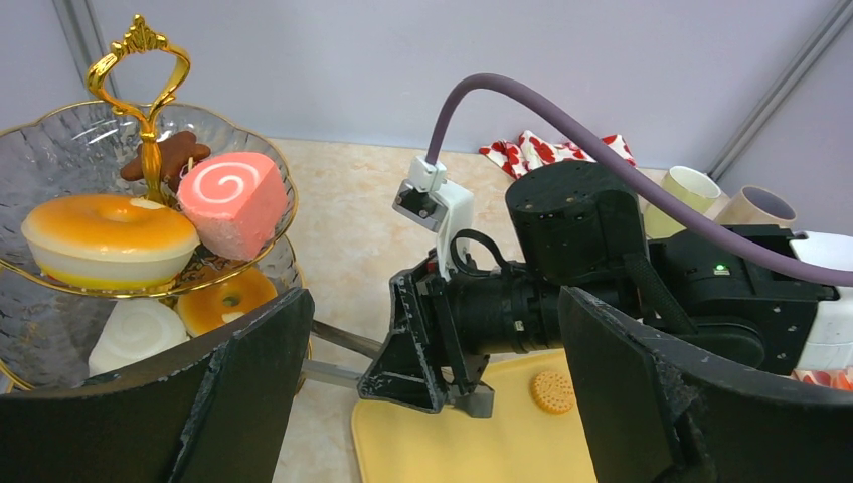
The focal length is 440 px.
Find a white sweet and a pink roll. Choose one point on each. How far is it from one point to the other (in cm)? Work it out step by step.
White sweet: pixel (143, 327), depth ≈ 28.0 cm
Pink roll: pixel (232, 193), depth ≈ 23.5 cm
Difference across the image ≈ 11.4 cm
Depth difference = 28.0 - 23.5 = 4.5 cm
Distance = √(difference across the image² + depth difference²) = √(11.4² + 4.5²) = 12.3 cm
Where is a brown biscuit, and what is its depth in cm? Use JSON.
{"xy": [179, 148], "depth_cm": 26.8}
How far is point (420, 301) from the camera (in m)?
0.288
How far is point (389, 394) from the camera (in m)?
0.332
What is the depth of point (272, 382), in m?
0.112
